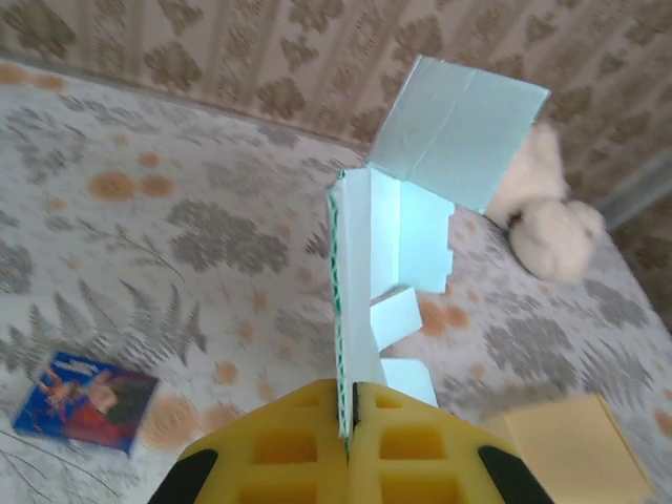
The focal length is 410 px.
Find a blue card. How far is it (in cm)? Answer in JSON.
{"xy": [84, 399], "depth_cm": 27.2}
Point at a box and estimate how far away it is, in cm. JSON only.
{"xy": [404, 215], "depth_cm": 28.2}
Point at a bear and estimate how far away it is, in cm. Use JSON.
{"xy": [546, 221], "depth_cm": 53.5}
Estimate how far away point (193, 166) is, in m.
0.465
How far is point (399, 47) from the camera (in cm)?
52.4
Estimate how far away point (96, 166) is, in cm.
41.3
